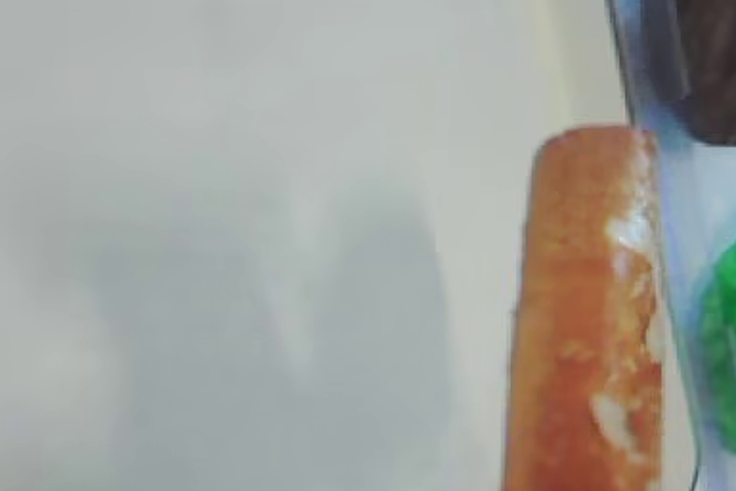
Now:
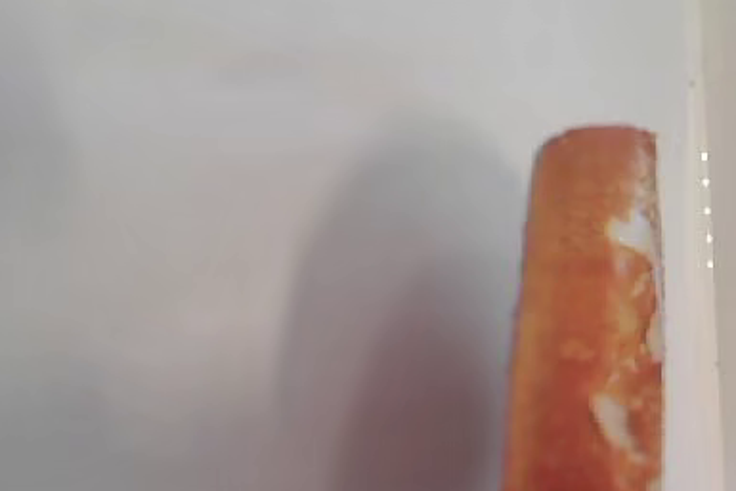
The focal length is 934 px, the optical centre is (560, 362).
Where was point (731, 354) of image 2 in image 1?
hidden
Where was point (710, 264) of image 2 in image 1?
hidden
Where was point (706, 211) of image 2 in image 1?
hidden
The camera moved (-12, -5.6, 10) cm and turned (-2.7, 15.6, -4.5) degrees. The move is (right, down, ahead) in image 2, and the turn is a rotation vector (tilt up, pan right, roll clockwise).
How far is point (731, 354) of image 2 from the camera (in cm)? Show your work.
Same point in image 1: hidden, so can't triangulate
Depth by eye ≈ 24.7 cm
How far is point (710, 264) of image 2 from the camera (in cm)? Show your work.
Same point in image 1: hidden, so can't triangulate
Depth by eye ≈ 24.1 cm
